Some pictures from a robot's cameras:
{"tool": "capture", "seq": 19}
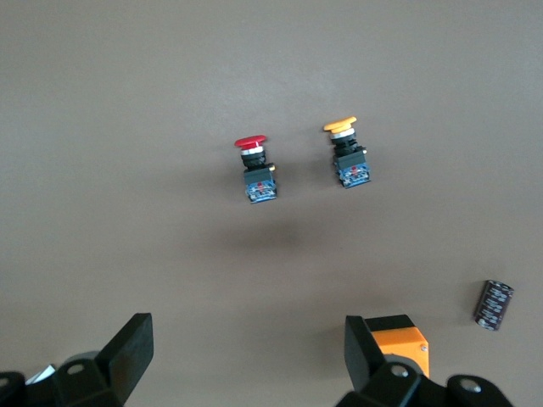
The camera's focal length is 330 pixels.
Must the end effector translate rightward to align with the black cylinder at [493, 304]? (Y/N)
Y
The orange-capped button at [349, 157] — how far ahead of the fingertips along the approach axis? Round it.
Looking down the gripper's axis, the fingertips are behind the orange-capped button at [349, 157] by 24cm.
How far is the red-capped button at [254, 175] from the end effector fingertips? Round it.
The distance from the fingertips to the red-capped button at [254, 175] is 25cm.
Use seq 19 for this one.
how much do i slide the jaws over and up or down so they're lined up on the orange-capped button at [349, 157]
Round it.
Getting the TCP in line with the orange-capped button at [349, 157] takes 10cm right and 9cm up.
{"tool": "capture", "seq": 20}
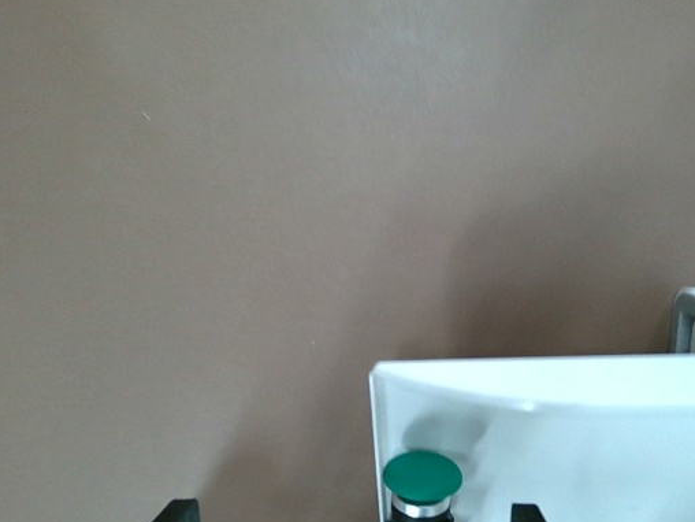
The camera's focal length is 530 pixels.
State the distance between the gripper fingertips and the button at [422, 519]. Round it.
The button at [422, 519] is located 10cm from the end effector's fingertips.
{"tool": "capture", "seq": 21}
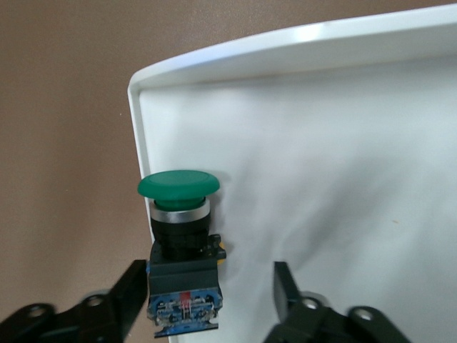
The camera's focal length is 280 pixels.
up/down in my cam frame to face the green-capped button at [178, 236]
As shown by the wrist cam, the gripper reaches the green-capped button at [178, 236] in aim by moving up.
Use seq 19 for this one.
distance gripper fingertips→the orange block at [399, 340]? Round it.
The orange block at [399, 340] sits 32cm from the gripper's fingertips.
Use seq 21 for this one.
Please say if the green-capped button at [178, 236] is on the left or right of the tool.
Measured against the claw, the green-capped button at [178, 236] lies left.
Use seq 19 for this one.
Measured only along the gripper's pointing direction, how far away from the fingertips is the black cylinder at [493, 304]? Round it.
For the fingertips to be even with the black cylinder at [493, 304], the arm must advance 26cm.
